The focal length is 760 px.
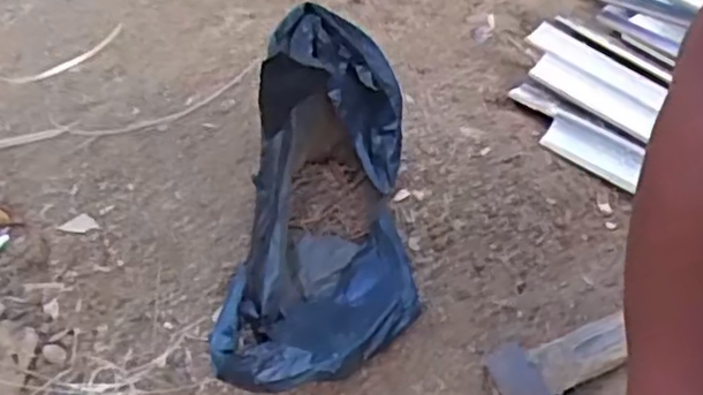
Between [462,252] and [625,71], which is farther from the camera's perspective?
[625,71]

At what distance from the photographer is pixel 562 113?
74.5 cm

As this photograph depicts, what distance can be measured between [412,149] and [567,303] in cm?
22.1

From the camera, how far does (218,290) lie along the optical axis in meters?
0.651

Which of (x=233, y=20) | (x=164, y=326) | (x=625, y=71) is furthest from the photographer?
(x=233, y=20)

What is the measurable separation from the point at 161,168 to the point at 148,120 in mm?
81

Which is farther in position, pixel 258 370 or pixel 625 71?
pixel 625 71

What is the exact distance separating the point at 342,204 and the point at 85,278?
23.2 cm

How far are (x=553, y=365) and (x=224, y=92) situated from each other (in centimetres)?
47.2

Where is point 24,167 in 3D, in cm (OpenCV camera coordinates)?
(-33.3, -3.1, 78.5)

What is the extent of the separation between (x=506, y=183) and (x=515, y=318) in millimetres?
150

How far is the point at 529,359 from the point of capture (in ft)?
1.817

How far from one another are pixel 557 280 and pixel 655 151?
0.311 meters

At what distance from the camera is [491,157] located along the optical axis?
2.394ft

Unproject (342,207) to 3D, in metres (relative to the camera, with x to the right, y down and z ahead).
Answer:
(-0.008, 0.009, 0.677)

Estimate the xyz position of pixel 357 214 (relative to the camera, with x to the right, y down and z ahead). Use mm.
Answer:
(6, 15, 671)

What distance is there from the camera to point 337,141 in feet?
2.405

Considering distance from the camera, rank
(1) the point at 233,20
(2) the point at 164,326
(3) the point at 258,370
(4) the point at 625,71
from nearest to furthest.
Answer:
(3) the point at 258,370
(2) the point at 164,326
(4) the point at 625,71
(1) the point at 233,20

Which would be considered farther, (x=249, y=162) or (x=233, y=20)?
(x=233, y=20)

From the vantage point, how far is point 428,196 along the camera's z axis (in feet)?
2.291

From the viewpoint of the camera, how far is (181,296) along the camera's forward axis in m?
0.646

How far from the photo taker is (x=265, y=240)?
623 millimetres

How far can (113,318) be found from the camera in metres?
0.639
